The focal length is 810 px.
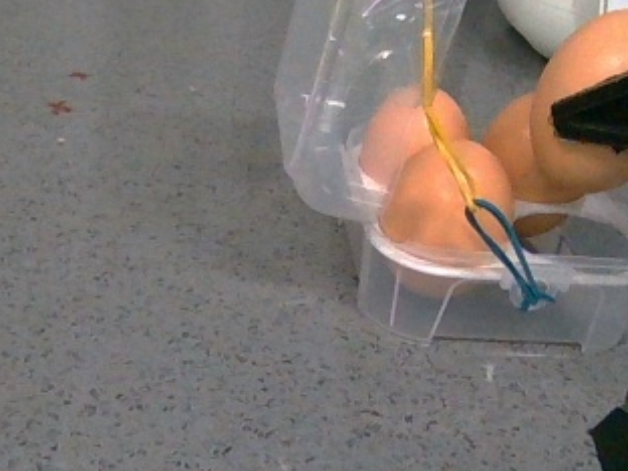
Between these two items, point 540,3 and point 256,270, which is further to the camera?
point 540,3

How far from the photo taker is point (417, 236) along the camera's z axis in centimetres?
26.4

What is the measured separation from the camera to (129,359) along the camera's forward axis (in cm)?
24.9

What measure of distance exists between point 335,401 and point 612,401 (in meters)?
0.089

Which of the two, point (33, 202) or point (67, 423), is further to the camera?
point (33, 202)

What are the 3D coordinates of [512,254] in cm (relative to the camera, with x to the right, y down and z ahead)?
(6.1, 0.6, 26.2)

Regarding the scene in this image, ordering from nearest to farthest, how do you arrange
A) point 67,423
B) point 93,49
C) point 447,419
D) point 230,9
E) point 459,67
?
point 67,423
point 447,419
point 93,49
point 459,67
point 230,9

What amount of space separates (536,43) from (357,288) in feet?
0.993

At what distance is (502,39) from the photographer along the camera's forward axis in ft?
1.963

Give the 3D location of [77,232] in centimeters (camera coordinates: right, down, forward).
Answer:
(-9.3, -0.1, 30.7)

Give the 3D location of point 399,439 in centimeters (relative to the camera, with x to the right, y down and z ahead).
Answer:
(2.4, 5.9, 23.7)

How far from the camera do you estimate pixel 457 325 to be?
27.5 centimetres

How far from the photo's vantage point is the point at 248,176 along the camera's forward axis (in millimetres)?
365

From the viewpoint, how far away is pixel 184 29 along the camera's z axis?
546 mm

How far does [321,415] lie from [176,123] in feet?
0.698

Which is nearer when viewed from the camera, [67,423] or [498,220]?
[67,423]

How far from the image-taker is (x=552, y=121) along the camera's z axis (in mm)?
262

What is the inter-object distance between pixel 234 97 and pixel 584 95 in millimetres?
235

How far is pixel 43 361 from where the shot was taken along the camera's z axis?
242 mm

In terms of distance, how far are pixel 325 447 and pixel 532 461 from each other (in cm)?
5.9

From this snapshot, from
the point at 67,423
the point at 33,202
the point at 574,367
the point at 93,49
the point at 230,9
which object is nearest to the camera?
the point at 67,423

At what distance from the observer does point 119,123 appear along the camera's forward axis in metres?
0.399

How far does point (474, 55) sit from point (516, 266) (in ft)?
1.077
